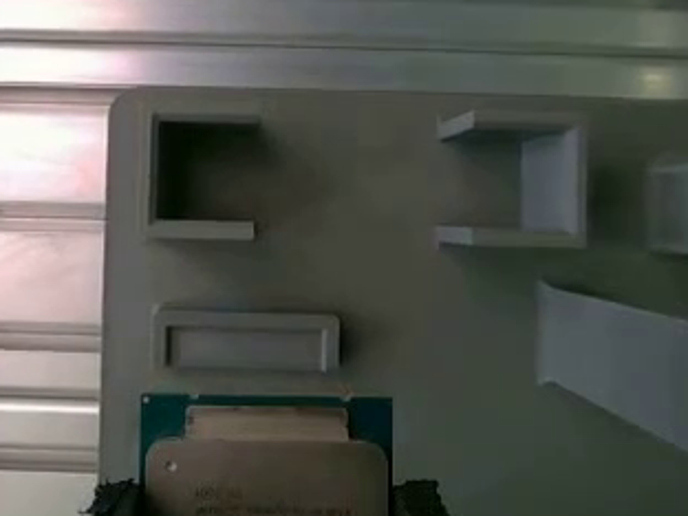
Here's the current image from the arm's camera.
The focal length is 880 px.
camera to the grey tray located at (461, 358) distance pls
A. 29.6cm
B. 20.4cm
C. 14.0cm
A. 29.6cm
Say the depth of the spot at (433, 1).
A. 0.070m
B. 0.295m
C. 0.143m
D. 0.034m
B. 0.295m
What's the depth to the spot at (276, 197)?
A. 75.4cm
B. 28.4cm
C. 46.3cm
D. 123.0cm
B. 28.4cm
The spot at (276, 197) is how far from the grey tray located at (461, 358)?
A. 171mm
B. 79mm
B. 79mm
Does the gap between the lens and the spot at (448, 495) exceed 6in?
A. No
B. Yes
B. Yes
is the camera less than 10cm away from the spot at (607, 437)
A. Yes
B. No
B. No
